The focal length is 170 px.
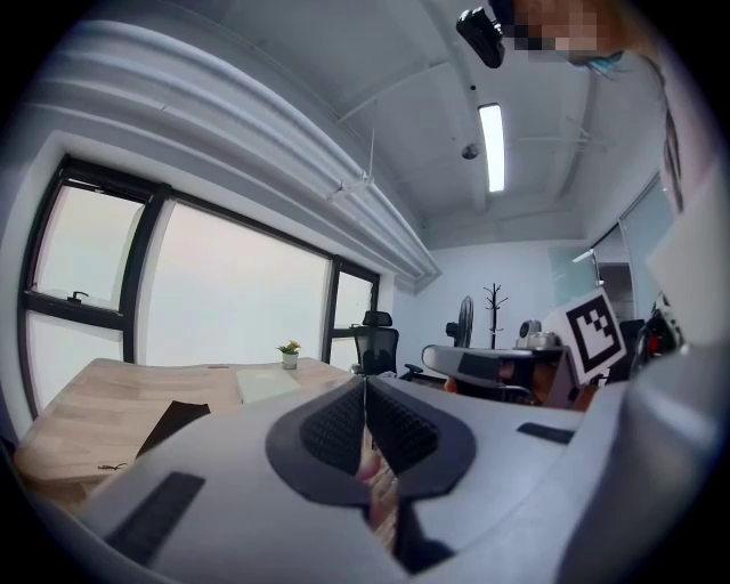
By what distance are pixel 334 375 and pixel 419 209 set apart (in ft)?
11.466

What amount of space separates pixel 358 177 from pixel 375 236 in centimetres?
93.3

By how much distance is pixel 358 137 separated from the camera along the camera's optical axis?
1.693m

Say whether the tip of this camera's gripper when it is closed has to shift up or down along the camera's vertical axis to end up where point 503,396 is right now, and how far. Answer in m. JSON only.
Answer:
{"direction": "down", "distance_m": 0.043}

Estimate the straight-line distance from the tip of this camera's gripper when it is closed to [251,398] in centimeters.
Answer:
62.1

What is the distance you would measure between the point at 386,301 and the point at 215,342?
2.106 metres

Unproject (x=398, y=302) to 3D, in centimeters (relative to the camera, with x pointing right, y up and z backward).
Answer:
(56.3, -20.0, -272.8)

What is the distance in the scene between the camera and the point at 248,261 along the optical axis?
1258 mm

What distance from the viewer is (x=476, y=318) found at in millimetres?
2590

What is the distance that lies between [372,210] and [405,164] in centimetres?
155.0

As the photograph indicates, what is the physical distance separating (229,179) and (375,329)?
1842mm

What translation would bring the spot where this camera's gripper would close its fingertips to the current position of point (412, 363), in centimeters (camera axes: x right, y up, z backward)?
(90.3, -131.2, -291.1)

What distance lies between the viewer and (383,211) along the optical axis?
1.417 m

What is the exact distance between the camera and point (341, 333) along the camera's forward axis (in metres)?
2.044

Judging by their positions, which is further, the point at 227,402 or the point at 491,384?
the point at 227,402

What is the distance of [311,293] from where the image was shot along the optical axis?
5.881 feet

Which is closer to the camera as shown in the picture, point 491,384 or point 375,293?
point 491,384

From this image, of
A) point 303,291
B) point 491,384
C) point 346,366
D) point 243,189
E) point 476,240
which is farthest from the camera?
point 476,240

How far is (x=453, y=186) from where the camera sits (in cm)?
254.7

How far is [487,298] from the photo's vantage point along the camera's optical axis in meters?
2.373

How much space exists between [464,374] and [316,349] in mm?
1866

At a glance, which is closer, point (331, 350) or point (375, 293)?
point (331, 350)

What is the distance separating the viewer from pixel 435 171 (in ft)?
7.575

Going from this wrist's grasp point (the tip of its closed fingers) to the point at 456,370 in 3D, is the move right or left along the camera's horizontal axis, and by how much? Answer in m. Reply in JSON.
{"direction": "right", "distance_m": 0.077}

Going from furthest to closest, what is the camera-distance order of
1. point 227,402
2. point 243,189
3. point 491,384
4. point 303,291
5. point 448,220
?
1. point 448,220
2. point 303,291
3. point 243,189
4. point 227,402
5. point 491,384

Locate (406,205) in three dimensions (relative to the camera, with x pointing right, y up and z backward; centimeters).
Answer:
(78.9, 155.1, -292.8)

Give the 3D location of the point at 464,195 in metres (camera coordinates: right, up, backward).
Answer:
(1.877, 1.762, -2.700)
